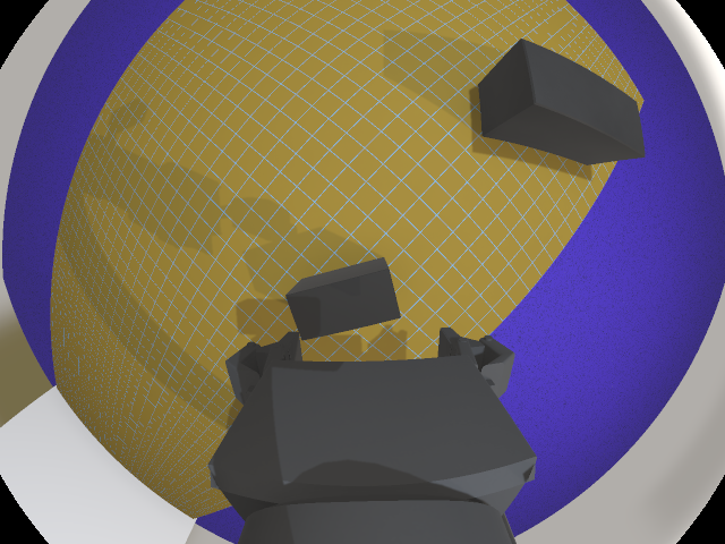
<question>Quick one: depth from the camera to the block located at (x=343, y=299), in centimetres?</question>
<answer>approx. 19.9cm</answer>
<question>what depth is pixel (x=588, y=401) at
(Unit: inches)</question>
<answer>approx. 48.0in</answer>
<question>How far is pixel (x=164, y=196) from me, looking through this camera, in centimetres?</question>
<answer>approx. 23.6cm</answer>
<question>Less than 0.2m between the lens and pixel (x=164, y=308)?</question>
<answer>nope</answer>
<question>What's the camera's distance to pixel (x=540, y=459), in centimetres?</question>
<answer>approx. 134.5cm</answer>
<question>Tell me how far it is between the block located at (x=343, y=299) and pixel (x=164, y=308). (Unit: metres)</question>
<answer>approx. 0.254m</answer>
